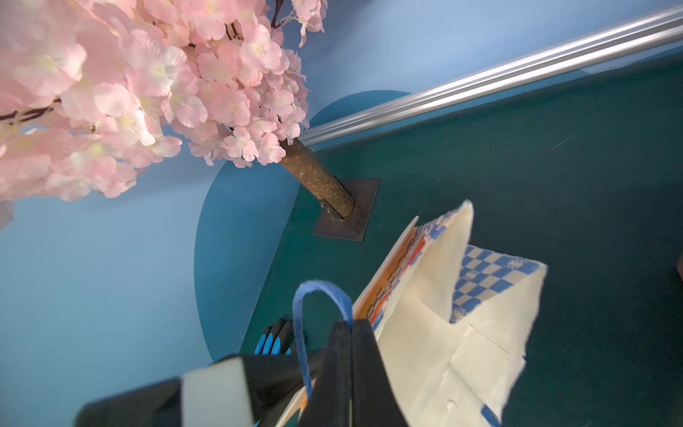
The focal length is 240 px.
When point (229,309) and point (440,198) are compared by distance to the camera, the closer is point (440,198).
Seen from the camera, point (398,139) lies at a depth of 58.2 cm.
From where the picture was taken, point (412,62) is about 46.3 cm away.
The distance between the lens and point (583,271) is 28.7 cm.
When point (335,381) and point (402,209) are compared by camera distance, the farther is point (402,209).
The vector from point (583,271) to point (229,309) has a length of 63.9 cm.
